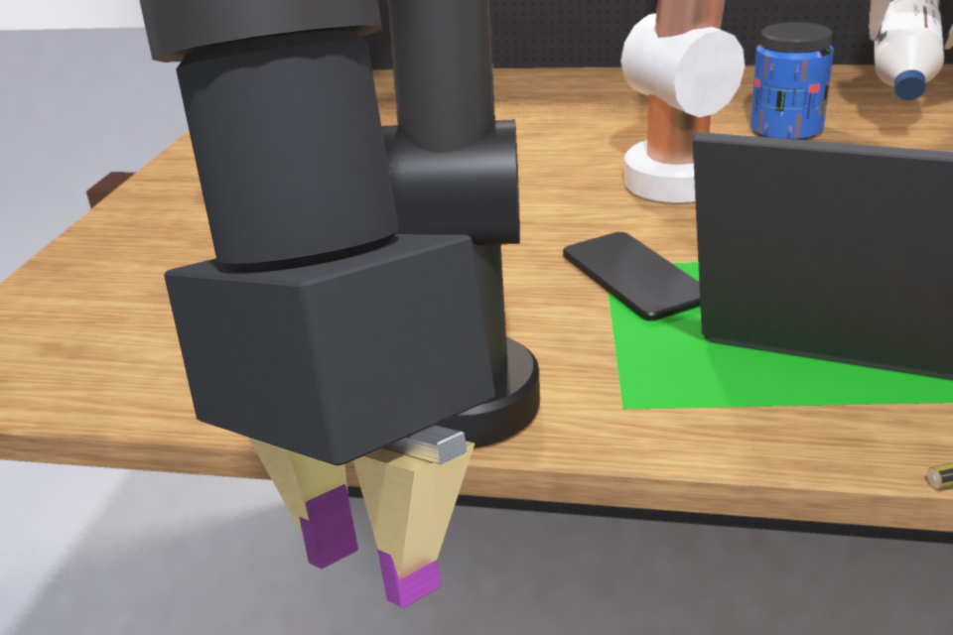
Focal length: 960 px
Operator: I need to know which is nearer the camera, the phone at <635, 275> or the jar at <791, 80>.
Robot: The phone.
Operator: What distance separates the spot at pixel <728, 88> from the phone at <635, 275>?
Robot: Around 235 mm.
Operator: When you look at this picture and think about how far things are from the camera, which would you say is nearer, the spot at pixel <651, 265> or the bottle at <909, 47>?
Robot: The spot at pixel <651, 265>.
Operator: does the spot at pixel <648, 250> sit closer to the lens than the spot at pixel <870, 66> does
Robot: Yes.
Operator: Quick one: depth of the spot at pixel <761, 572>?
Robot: Around 1684 mm.
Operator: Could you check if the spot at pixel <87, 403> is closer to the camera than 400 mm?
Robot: No.
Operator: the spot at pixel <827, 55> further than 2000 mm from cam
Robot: No.
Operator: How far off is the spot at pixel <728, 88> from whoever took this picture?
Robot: Around 931 mm.
